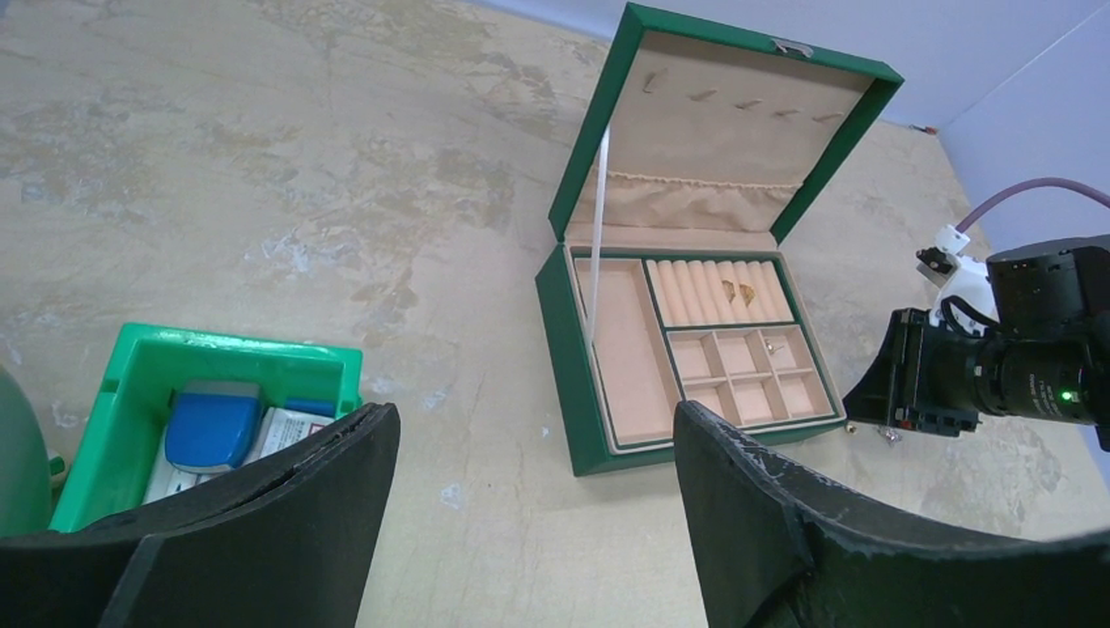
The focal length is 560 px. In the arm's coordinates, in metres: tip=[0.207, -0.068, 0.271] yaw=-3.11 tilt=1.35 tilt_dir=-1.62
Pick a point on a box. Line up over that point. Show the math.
Box: pixel (729, 114)
Going straight down, the gripper lands at: (409, 539)
Error right in the picture ≈ 0.171 m
Error up in the picture ≈ 0.280 m
Picture right, in the arm's axes = (cos(yaw), sin(yaw)) = (cos(-3.11), sin(-3.11)) = (-1.000, -0.032)
Picture up, in the arm's axes = (-sin(yaw), cos(yaw)) = (0.032, -1.000)
Move = error right × picture right + error up × picture up = 0.171 × (-1.000, -0.032) + 0.280 × (0.032, -1.000) = (-0.162, -0.285) m
New position = tip + move = (0.207, -0.068) + (-0.162, -0.285) = (0.045, -0.353) m
Distance to move = √((-0.162)² + (-0.285)²) = 0.328 m
Lined up to begin with (within 0.02 m)? 0.328 ≥ 0.02, so no
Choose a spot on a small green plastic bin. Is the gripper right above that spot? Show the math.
Small green plastic bin: pixel (164, 356)
Going straight down, the gripper lands at: (409, 539)
Error right in the picture ≈ -0.149 m
Error up in the picture ≈ 0.077 m
Picture right, in the arm's axes = (cos(yaw), sin(yaw)) = (cos(-3.11), sin(-3.11)) = (-1.000, -0.032)
Picture up, in the arm's axes = (-sin(yaw), cos(yaw)) = (0.032, -1.000)
Move = error right × picture right + error up × picture up = -0.149 × (-1.000, -0.032) + 0.077 × (0.032, -1.000) = (0.151, -0.072) m
New position = tip + move = (0.207, -0.068) + (0.151, -0.072) = (0.358, -0.140) m
Distance to move = √(0.151² + (-0.072)²) = 0.167 m
Lined up (within 0.02 m)? 0.167 ≥ 0.02, so no
